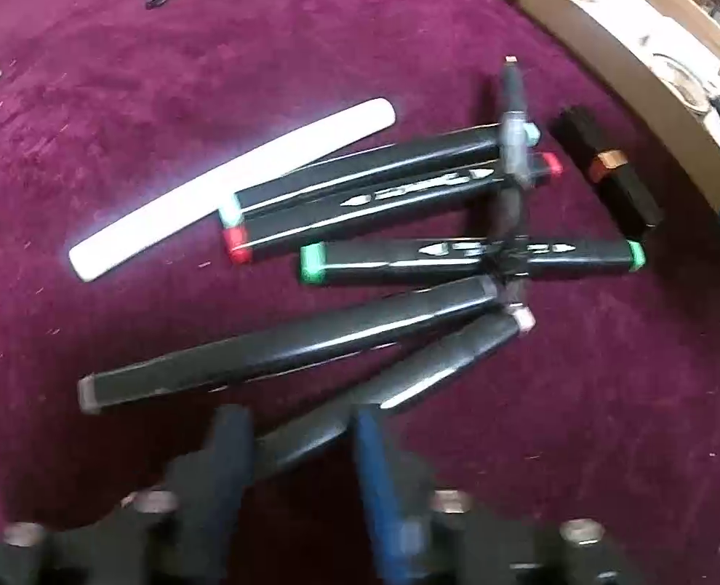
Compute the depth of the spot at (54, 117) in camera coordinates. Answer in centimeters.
Approximately 17.9 centimeters
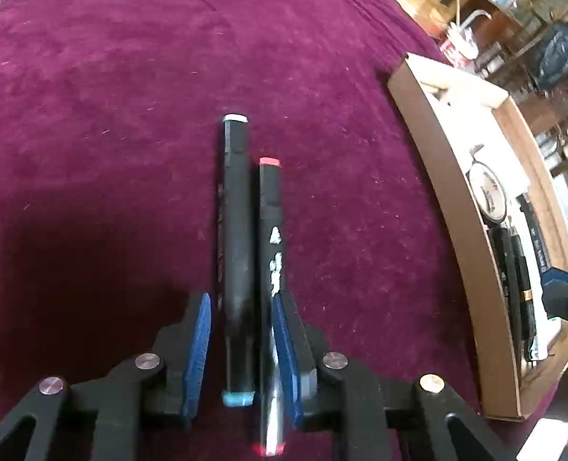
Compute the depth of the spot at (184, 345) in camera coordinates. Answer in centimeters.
Approximately 8.5 centimeters
